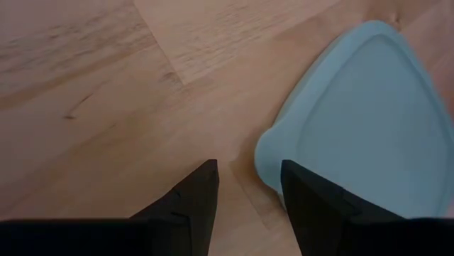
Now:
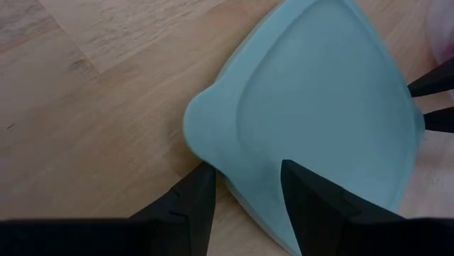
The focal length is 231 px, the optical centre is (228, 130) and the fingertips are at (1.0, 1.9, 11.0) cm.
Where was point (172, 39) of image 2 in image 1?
[244, 59]
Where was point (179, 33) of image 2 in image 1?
[250, 54]
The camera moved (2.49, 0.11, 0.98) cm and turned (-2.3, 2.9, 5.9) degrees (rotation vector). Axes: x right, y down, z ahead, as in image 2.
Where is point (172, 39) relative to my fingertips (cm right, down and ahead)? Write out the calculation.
Same point in image 1: (244, 59)
Lens distortion: small
Without the rotation = (244, 59) rotated by (2.3, -2.9, -5.9) degrees = (224, 48)
Shift in x = 224 - 172 = 52 px
Pixels from centre = 224 - 228 = -4 px
Depth = (focal length · move right - pixels from centre · move ahead) / shift = (231 · 2.49 - (-4) · 0.98) / 52 = (575.19 - (-3.92)) / 52 = 579.11 / 52 = 11.1 cm
Right of the camera = (x - centre x) · depth / focal length = (172 - 228) · 11.1 / 231 = -2.7 cm
Down from the camera = (y - centre y) · depth / focal length = (39 - 130) · 11.1 / 231 = -4.4 cm
Offset = (right, down, depth) - fingertips = (-2.7, -4.4, 11.1) - (1.0, 1.9, 11.0) = (-3.7, -6.3, 0.1) cm
Is that point where the fingertips would close? no
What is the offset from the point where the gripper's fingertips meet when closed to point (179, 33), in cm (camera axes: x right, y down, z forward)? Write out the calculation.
Same point in image 1: (250, 54)
Lens distortion: small
Without the rotation = (250, 54) rotated by (2.3, -2.9, -5.9) degrees = (230, 43)
Shift in x = 230 - 179 = 51 px
Pixels from centre = 230 - 228 = 2 px
Depth = (focal length · move right - pixels from centre · move ahead) / shift = (231 · 2.49 - 2 · 0.98) / 51 = (575.19 - 1.96) / 51 = 573.23 / 51 = 11.2 cm
Right of the camera = (x - centre x) · depth / focal length = (179 - 228) · 11.2 / 231 = -2.4 cm
Down from the camera = (y - centre y) · depth / focal length = (33 - 130) · 11.2 / 231 = -4.7 cm
Offset = (right, down, depth) - fingertips = (-2.4, -4.7, 11.2) - (1.0, 1.9, 11.0) = (-3.4, -6.6, 0.2) cm
Is that point where the fingertips would close? no
